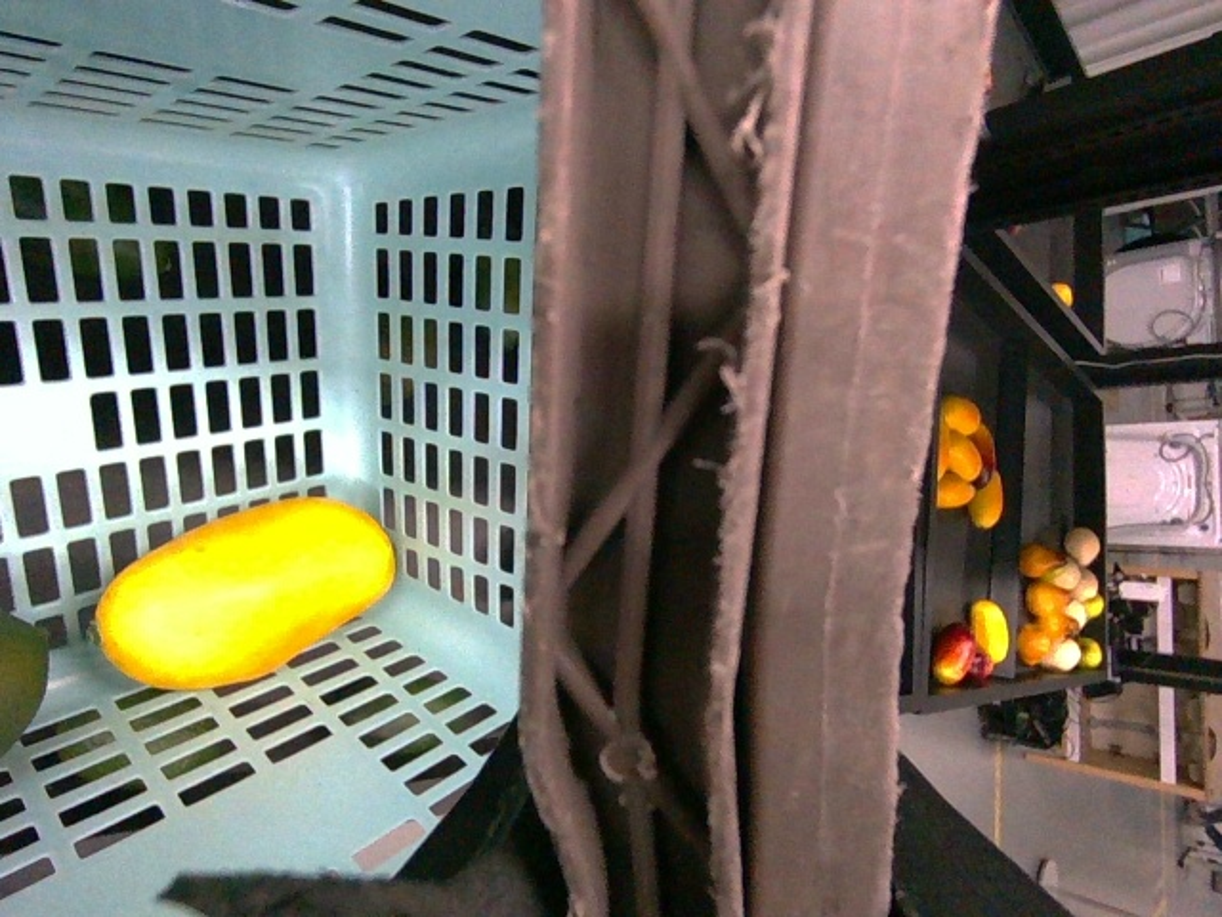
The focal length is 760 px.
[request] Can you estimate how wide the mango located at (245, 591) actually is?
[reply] 6.4 cm.
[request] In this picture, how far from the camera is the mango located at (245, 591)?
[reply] 28.4 cm.
